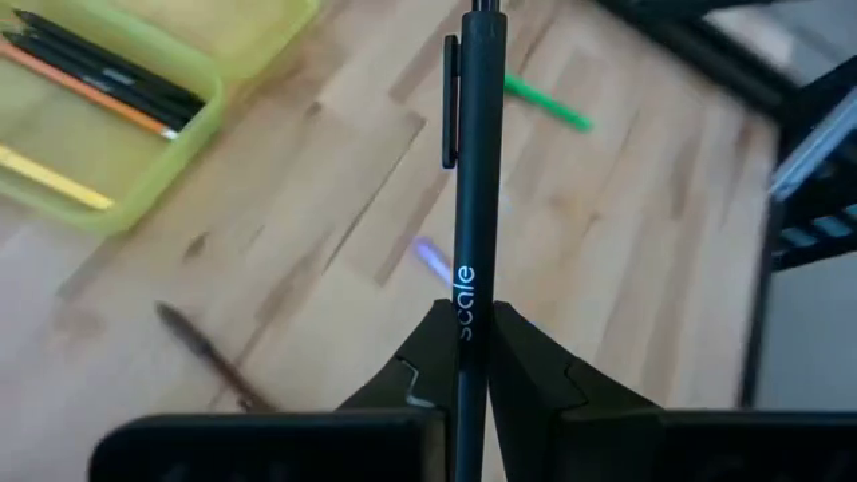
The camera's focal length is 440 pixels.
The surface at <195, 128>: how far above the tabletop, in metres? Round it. about 0.02 m
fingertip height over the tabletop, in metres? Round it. about 0.21 m
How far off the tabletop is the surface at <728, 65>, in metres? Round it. about 0.02 m
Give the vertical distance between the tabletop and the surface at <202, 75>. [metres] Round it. about 0.03 m
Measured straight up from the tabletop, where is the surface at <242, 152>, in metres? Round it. about 0.00 m
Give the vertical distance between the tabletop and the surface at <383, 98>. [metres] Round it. about 0.00 m
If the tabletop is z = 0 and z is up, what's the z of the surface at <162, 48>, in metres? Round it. about 0.03 m
